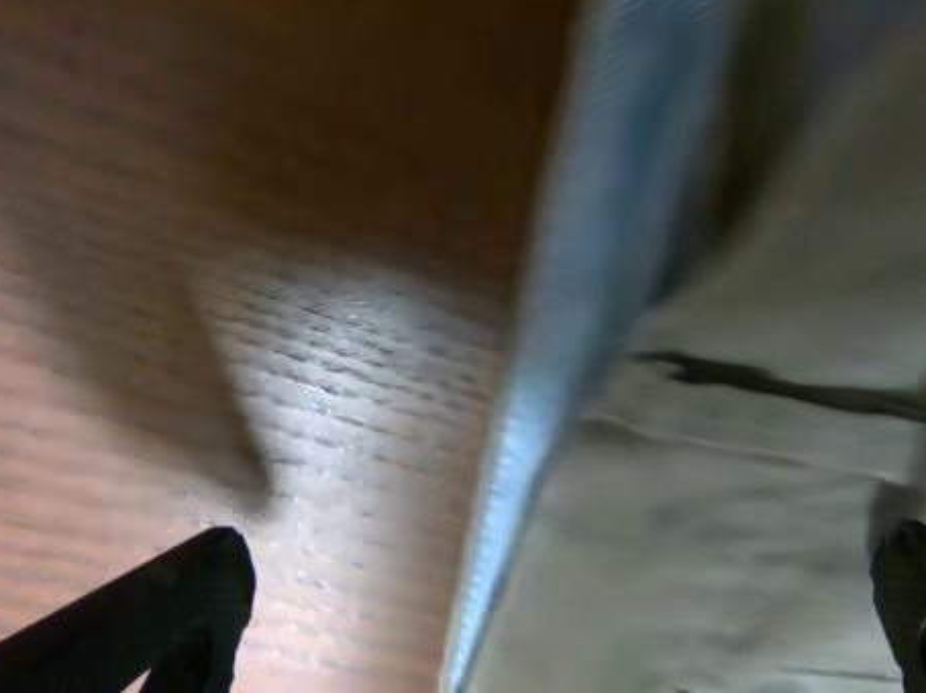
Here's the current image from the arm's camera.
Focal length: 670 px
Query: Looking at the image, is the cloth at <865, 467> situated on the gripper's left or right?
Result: right
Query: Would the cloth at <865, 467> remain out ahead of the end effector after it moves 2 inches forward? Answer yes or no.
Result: No
